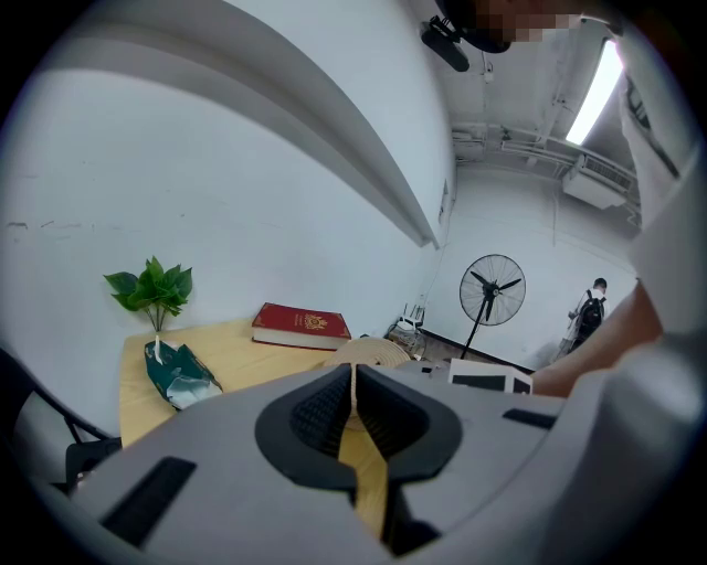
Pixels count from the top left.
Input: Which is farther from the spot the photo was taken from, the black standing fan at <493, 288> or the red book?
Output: black standing fan
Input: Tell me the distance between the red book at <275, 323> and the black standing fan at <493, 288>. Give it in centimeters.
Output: 208.9
